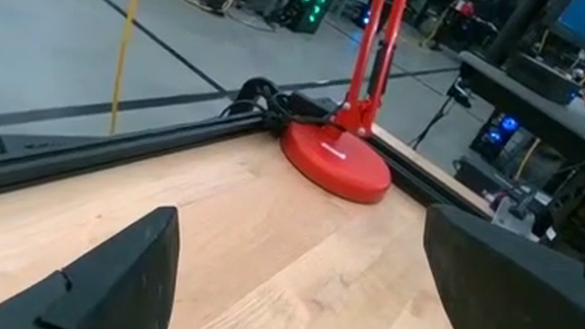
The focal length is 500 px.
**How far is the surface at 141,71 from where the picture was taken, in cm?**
261.5

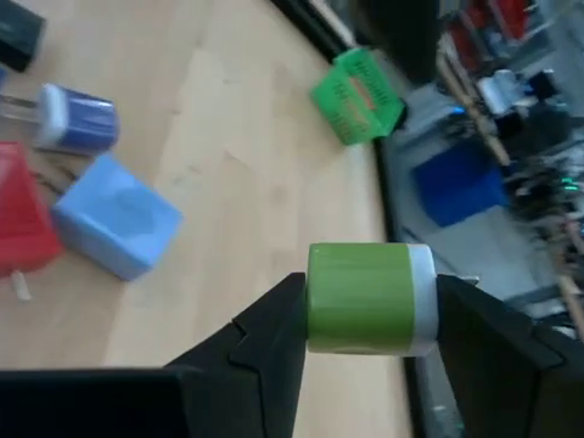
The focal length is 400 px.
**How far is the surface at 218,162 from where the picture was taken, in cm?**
32.8

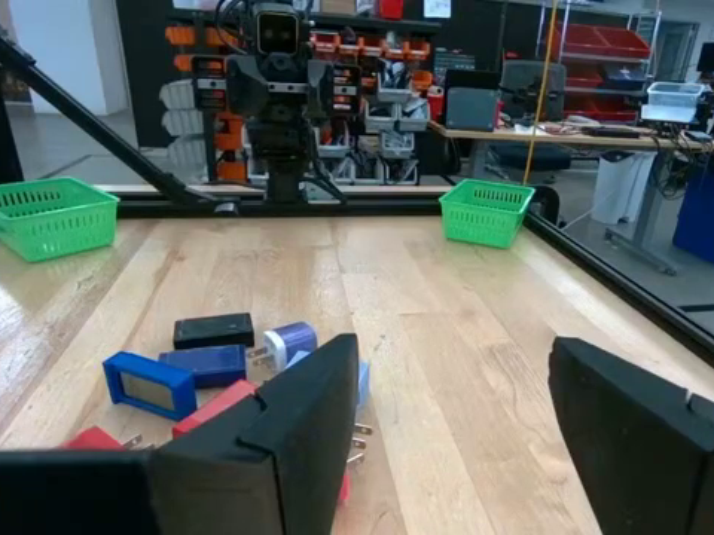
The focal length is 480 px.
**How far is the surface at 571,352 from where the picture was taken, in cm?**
8.9

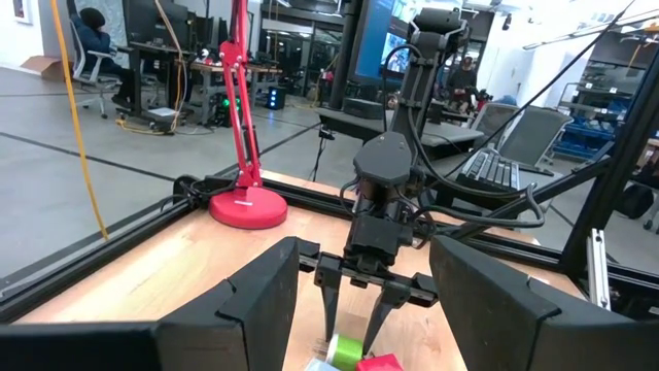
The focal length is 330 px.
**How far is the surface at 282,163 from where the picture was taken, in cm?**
353.8

